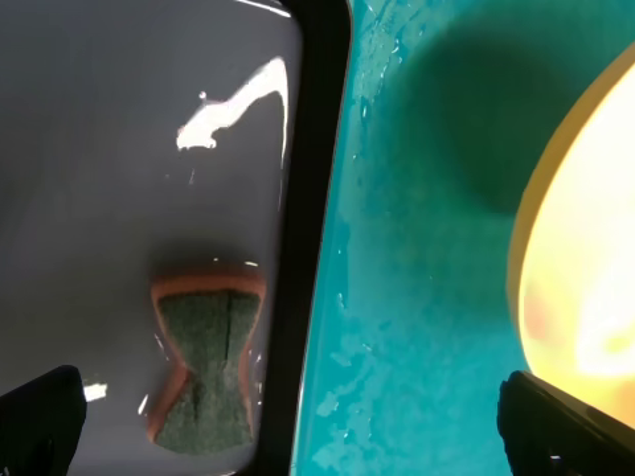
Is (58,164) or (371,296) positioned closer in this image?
(58,164)

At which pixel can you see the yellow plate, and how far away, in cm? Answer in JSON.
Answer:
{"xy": [634, 239], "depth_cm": 17.7}

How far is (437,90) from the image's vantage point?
0.225 meters

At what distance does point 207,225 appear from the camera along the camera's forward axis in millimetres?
203

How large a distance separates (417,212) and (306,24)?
0.114m

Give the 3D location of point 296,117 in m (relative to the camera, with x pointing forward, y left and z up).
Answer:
(0.202, 0.010, 0.057)

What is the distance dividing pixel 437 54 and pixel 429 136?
4.1 cm

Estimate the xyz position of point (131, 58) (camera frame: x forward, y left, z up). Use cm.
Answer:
(17.1, 7.6, 7.4)

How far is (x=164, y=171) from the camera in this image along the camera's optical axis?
0.189 metres

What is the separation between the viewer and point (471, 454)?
0.321 meters

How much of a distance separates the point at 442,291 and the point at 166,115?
18.5 cm

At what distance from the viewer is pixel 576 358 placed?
19.7cm

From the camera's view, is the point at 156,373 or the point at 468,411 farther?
the point at 468,411

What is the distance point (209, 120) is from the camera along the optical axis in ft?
0.620

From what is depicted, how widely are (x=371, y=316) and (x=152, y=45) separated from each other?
179 mm

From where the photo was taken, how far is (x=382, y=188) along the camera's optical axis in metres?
0.231

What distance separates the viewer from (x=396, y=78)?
0.216 meters

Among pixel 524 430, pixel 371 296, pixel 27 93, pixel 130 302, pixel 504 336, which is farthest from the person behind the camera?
pixel 504 336
